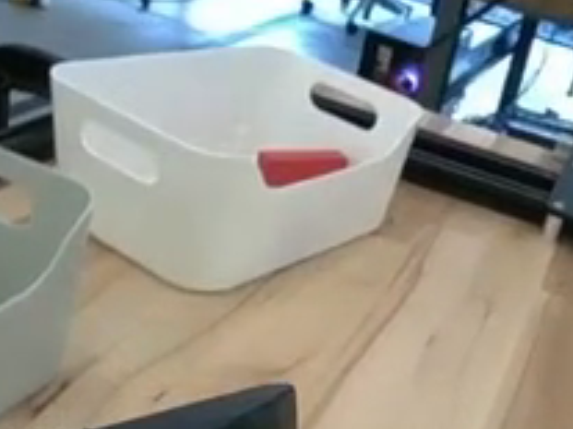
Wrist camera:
distance from camera to the surface at 458,192: 66.3 centimeters
distance from camera to the surface at 538,76: 312.9 centimeters
distance from camera to the surface at 173,264: 47.4 centimeters
distance from camera to the surface at 228,29: 377.2 centimeters
distance from camera to the surface at 507,217: 64.8 centimeters
distance from camera to the surface at 527,123: 283.9 centimeters
range to the surface at 123,305: 45.5 centimeters
range the surface at 173,264 to the surface at 527,123: 252.8 centimeters
